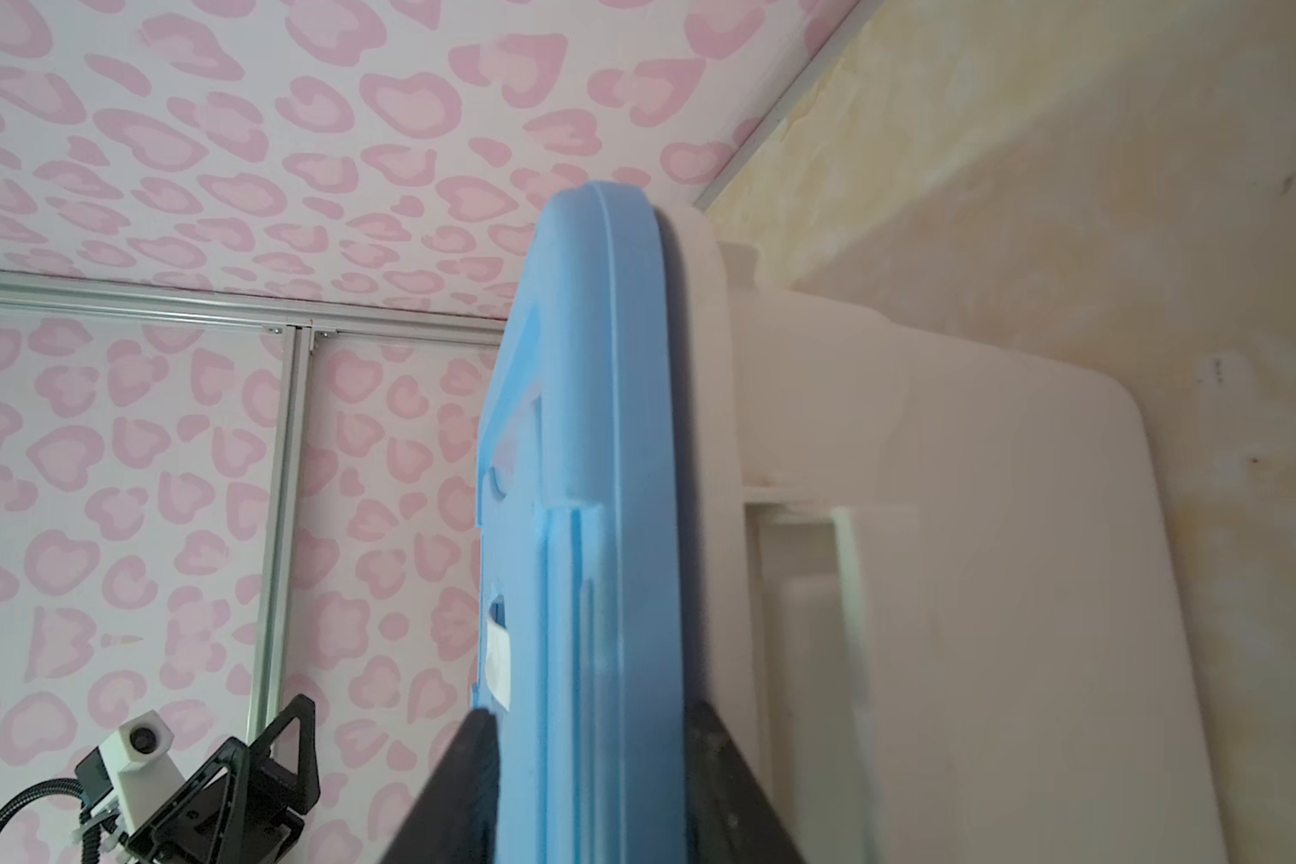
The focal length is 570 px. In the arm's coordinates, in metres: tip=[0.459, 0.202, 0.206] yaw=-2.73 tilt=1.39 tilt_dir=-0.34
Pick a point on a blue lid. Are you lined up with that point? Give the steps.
Blue lid: at (575, 457)
Spot straight below the gripper: (578, 738)
Gap right in the image ≈ 0.009 m
Gap up in the image ≈ 0.042 m
Image right, in the arm's axes = (cos(yaw), sin(yaw)) = (cos(-2.73), sin(-2.73)) = (-0.916, -0.400)
Image up, in the arm's axes = (-sin(yaw), cos(yaw)) = (0.400, -0.916)
Move = gap right * image right + gap up * image up = 0.009 * (-0.916, -0.400) + 0.042 * (0.400, -0.916) = (0.009, -0.042) m
Target = tip + move = (0.459, 0.202) + (0.009, -0.042) = (0.468, 0.160) m
Distance to move = sqrt(0.009^2 + (-0.042)^2) = 0.043 m
Lined up (within 0.02 m)? 0.043 >= 0.02, so no
